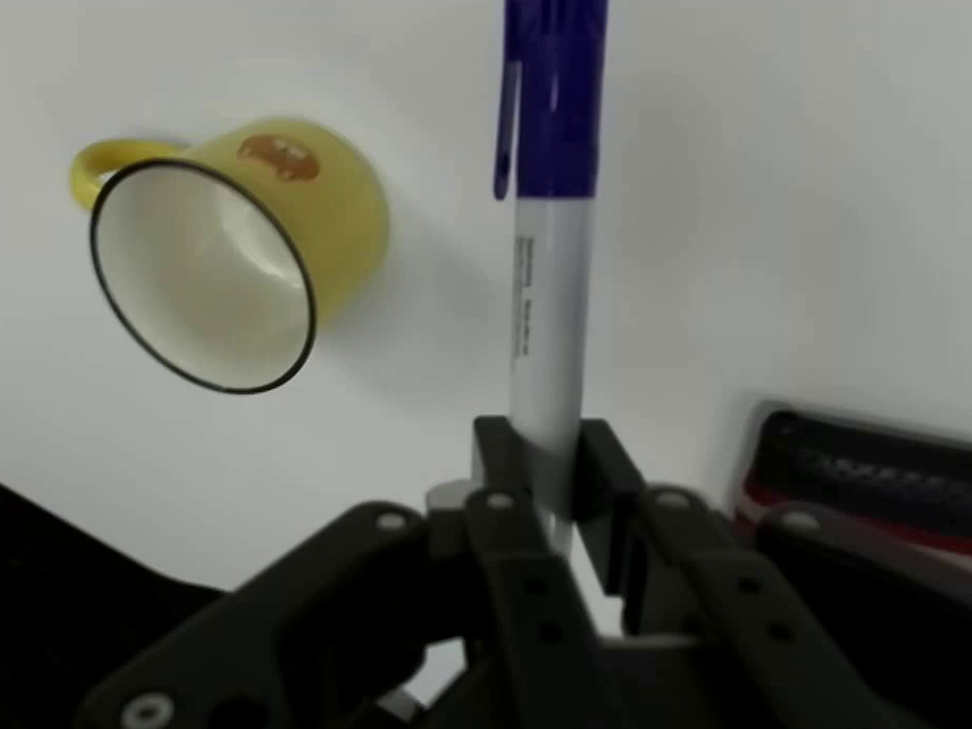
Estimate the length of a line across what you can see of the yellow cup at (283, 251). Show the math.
Real size ≈ 11.9 cm
Opposite edges: (98, 277), (386, 238)
Size in pixels = √((386 − 98)² + (277 − 238)²) = 291 px
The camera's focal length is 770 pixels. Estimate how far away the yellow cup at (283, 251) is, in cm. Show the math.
Distance from the camera = focal length × real size ÷ size in pixels = 770 × 11.9 ÷ 291 = 31.5 cm
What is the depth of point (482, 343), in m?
0.36
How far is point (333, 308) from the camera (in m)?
0.30
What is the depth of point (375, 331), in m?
0.38
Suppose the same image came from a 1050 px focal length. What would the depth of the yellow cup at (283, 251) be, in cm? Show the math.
Distance from the camera = focal length × real size ÷ size in pixels = 1050 × 11.9 ÷ 291 = 42.9 cm
